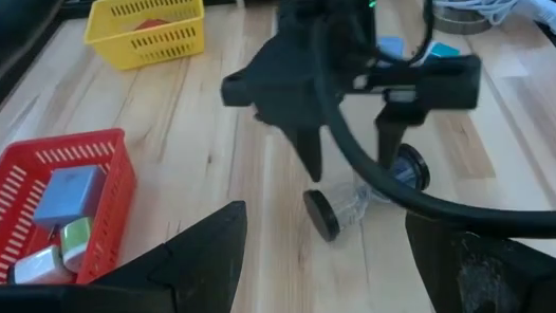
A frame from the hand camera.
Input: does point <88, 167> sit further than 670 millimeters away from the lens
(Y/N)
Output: N
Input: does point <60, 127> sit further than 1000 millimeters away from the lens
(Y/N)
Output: N
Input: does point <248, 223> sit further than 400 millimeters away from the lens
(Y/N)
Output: N
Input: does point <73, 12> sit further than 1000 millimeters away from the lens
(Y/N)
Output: N
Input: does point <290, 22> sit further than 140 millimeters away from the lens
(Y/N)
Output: Y
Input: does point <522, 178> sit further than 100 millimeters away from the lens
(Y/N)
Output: Y
